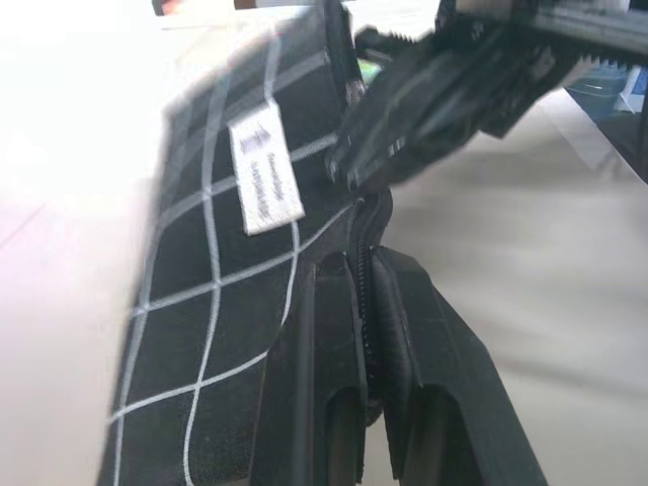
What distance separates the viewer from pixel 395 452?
0.07 metres

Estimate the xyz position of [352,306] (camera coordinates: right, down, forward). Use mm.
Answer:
(5, 11, 69)

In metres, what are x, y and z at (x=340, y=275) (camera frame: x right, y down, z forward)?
(0.003, 0.006, 0.075)

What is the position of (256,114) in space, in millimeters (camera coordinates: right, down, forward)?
(-26, -51, 157)

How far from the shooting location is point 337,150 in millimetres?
110

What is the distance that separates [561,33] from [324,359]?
0.397 ft

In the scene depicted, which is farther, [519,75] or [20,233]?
[20,233]

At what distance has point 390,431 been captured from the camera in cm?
6.7

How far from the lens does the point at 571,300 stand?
180 millimetres

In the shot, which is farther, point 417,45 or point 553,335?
point 553,335

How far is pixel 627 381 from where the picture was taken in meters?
0.15

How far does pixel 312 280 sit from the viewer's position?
0.243 ft

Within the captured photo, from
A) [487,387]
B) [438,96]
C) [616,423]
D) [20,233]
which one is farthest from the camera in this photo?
[20,233]

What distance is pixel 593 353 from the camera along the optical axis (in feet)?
0.53

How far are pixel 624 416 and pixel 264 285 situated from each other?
0.14m

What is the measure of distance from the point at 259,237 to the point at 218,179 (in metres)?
0.04

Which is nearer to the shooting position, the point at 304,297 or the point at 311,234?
the point at 304,297

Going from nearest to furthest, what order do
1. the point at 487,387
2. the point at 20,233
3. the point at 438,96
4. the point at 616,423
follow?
the point at 487,387 < the point at 438,96 < the point at 616,423 < the point at 20,233

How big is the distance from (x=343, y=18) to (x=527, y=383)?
15.7 cm

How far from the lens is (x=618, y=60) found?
113 millimetres

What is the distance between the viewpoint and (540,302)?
0.18m

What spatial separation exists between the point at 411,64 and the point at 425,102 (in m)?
0.02

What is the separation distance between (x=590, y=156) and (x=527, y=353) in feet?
0.56
